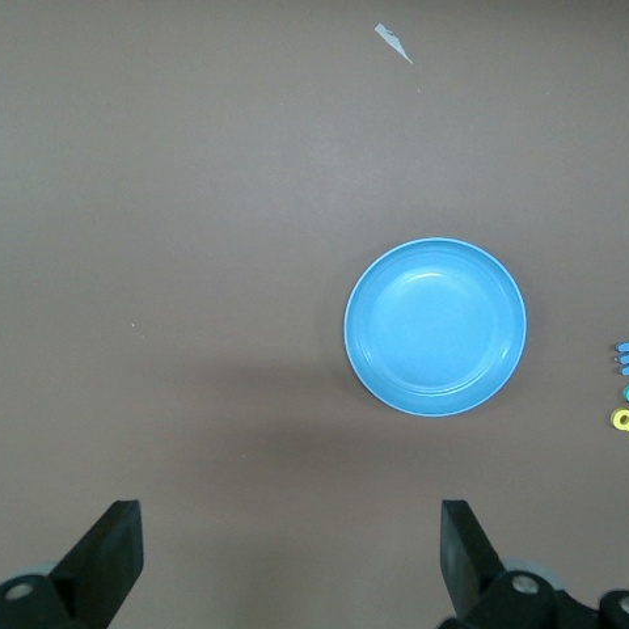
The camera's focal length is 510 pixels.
### Quick check: fingertips to the blue plate at (434, 326), along the approach axis, how far, in mm? Roughly is fine.
The axial distance from the jaws to the blue plate at (434, 326) is 406 mm.

### On which side, left or right, of the fingers is the blue plate at (434, 326)?
Measured against the claw, the blue plate at (434, 326) lies right.

### Tool frame: the blue plate at (434, 326)'s up/down offset from the tool axis, in mm? Roughly is fine.
The TCP, moving up or down in the tool frame to center on the blue plate at (434, 326), needs to go 19 mm up.

